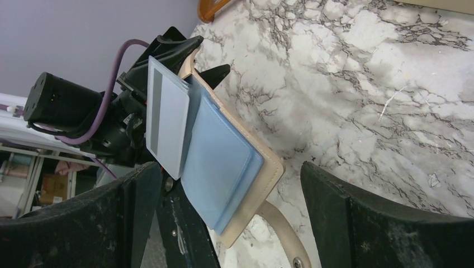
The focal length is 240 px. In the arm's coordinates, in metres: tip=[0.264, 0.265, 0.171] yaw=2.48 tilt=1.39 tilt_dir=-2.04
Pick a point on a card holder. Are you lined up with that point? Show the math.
Card holder: at (224, 161)
Where the gripper would land if it went straight down: (234, 167)
Gap right in the picture ≈ -0.009 m
Gap up in the picture ≈ 0.005 m
Picture right, in the arm's axes = (cos(yaw), sin(yaw)) = (cos(2.48), sin(2.48)) = (-0.789, 0.614)
Picture up, in the arm's axes = (-sin(yaw), cos(yaw)) = (-0.614, -0.789)
Move = gap right × picture right + gap up × picture up = -0.009 × (-0.789, 0.614) + 0.005 × (-0.614, -0.789) = (0.004, -0.009) m
Target = tip + move = (0.264, 0.265) + (0.004, -0.009) = (0.268, 0.256) m
Distance to move = √(0.004² + (-0.009)²) = 0.010 m
Lined up (within 0.02 m)? 0.010 < 0.02, so yes
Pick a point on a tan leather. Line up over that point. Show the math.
Tan leather: at (295, 251)
Where the gripper would land if it went straight down: (234, 167)
Gap right in the picture ≈ 0.007 m
Gap up in the picture ≈ -0.048 m
Picture right, in the arm's axes = (cos(yaw), sin(yaw)) = (cos(2.48), sin(2.48)) = (-0.789, 0.614)
Picture up, in the arm's axes = (-sin(yaw), cos(yaw)) = (-0.614, -0.789)
Move = gap right × picture right + gap up × picture up = 0.007 × (-0.789, 0.614) + (-0.048) × (-0.614, -0.789) = (0.024, 0.042) m
Target = tip + move = (0.264, 0.265) + (0.024, 0.042) = (0.288, 0.307) m
Distance to move = √(0.024² + 0.042²) = 0.048 m
Lined up already (within 0.02 m)? 0.048 ≥ 0.02, so no
